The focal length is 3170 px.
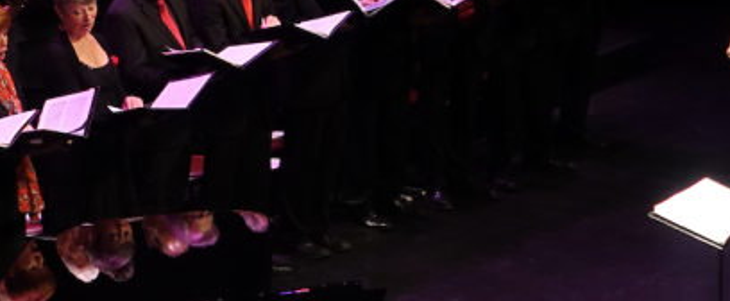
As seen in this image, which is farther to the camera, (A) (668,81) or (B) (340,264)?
(A) (668,81)

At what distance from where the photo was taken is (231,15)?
1334 cm

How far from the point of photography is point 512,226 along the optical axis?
48.4ft

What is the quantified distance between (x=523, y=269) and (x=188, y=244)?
158 inches

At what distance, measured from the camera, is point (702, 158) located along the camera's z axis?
16716 mm

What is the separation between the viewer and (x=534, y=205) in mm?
15313

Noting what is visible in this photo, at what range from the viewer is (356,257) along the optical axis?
14045mm

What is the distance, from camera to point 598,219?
14.9 metres

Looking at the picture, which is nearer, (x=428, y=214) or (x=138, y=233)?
(x=138, y=233)

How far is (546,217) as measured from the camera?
15.0 metres

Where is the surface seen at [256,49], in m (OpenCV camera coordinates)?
(-0.41, -0.39, 12.09)

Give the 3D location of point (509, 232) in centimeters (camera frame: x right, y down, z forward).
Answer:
(66, 37, 1460)

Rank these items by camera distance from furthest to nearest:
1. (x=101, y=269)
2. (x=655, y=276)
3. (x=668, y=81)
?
1. (x=668, y=81)
2. (x=655, y=276)
3. (x=101, y=269)

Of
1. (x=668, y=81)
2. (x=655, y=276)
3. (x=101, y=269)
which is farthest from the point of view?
(x=668, y=81)

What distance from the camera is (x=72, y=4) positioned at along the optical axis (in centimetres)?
1201

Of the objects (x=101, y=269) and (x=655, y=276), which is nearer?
(x=101, y=269)

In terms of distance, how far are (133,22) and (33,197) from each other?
4.17 ft

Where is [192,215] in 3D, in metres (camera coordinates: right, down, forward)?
(-0.57, 0.21, 10.39)

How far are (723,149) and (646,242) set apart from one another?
9.24 feet

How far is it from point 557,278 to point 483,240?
972mm

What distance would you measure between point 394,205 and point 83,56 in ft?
10.0

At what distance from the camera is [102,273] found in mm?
9636

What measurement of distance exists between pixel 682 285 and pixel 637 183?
262 centimetres
